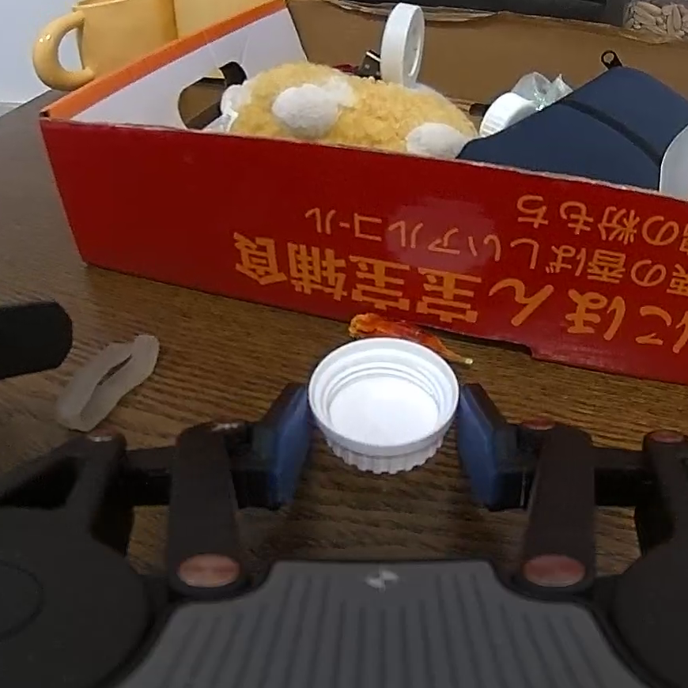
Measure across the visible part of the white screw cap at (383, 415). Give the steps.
Real size ~ 3.4 cm
Edge pixels: (383, 337), (383, 474)
Apparent size = 474 - 337 = 137 px
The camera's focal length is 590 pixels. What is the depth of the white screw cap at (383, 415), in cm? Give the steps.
Distance from the camera = focal length * real size / apparent size = 590 * 3.4 / 137 = 14.6 cm
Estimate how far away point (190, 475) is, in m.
0.077
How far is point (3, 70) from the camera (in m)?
0.882
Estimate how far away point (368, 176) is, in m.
0.163
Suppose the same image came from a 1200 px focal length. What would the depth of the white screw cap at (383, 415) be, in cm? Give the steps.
Distance from the camera = focal length * real size / apparent size = 1200 * 3.4 / 137 = 29.8 cm
